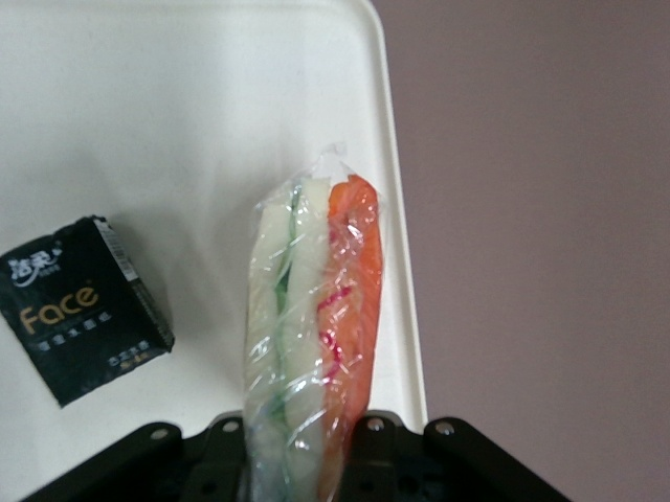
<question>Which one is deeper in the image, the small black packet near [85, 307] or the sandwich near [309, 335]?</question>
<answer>Looks like the small black packet.</answer>
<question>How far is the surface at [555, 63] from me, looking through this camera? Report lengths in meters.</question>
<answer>Somewhere near 0.270 m.</answer>
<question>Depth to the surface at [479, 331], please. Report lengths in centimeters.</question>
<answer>Its depth is about 26.5 cm.</answer>
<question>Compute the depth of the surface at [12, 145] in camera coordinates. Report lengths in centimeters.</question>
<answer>The depth is 19.2 cm.</answer>
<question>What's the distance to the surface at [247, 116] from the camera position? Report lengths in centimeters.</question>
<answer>That's 21.9 cm.</answer>
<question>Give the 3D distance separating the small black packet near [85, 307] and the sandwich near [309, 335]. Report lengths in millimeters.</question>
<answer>I get 124 mm.</answer>
